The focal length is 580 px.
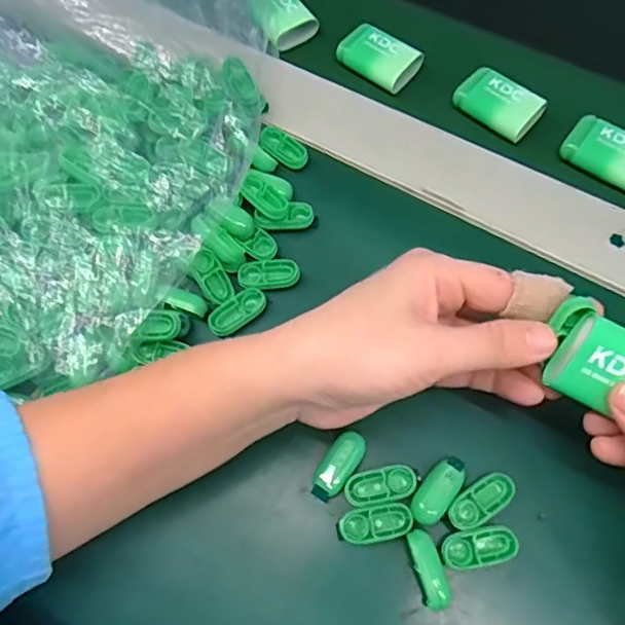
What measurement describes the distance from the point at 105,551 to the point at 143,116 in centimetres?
23.6

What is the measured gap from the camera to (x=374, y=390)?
8.80 inches

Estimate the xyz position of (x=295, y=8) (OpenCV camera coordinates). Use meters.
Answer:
(-0.012, -0.210, 0.399)

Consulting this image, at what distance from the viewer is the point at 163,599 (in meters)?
0.276

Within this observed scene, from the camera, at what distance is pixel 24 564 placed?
9.14 inches

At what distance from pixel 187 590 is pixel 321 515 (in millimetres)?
74

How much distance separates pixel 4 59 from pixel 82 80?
52mm

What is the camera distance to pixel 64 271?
29.8cm

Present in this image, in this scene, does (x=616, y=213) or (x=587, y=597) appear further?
(x=616, y=213)

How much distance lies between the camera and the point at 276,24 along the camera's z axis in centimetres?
39.1

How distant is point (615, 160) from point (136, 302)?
0.284 m

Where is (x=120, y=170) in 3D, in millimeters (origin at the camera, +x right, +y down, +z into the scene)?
(-106, -79, 319)

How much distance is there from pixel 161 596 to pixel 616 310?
270 millimetres

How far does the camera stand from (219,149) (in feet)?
1.049

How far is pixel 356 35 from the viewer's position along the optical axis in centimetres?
38.6

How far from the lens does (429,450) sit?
295 mm

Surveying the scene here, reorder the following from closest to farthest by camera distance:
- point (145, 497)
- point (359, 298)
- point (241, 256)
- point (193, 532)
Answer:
point (359, 298)
point (145, 497)
point (193, 532)
point (241, 256)

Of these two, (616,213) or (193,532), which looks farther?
(616,213)

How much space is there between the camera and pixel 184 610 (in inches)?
10.92

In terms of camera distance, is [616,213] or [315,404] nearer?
[315,404]

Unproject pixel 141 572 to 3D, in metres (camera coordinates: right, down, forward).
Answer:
(-0.081, 0.123, 0.274)

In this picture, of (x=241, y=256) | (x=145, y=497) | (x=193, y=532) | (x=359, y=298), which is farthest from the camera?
(x=241, y=256)

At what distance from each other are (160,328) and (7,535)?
0.118 metres
